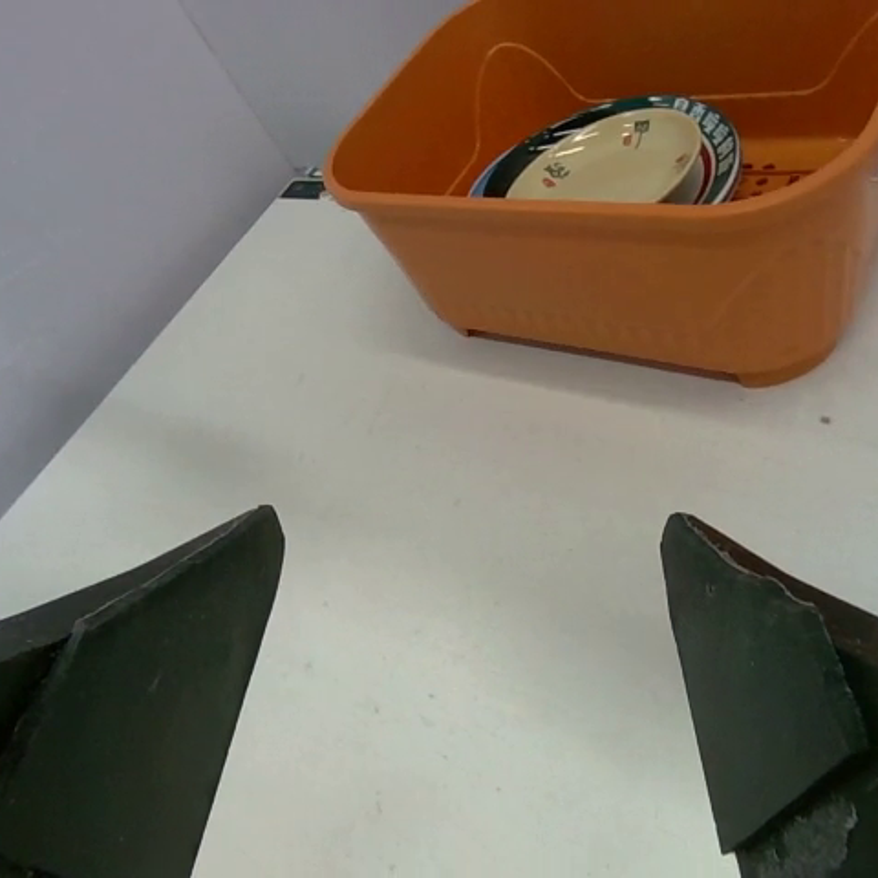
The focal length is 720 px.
[request] Fingertips to the bin near <646, 256>: how far (inches)? Number only.
[reply] 11.5
